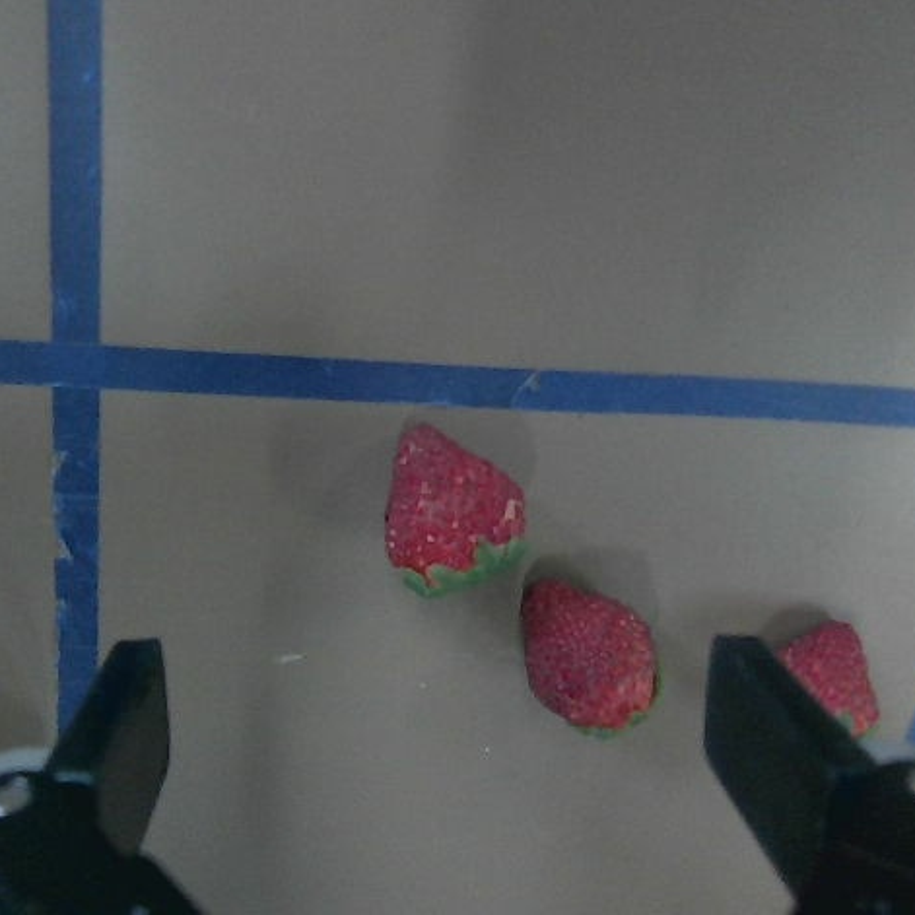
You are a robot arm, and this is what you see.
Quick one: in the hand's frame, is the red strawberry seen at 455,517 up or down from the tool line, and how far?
up by 2 centimeters

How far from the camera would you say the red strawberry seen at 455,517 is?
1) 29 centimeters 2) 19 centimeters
2

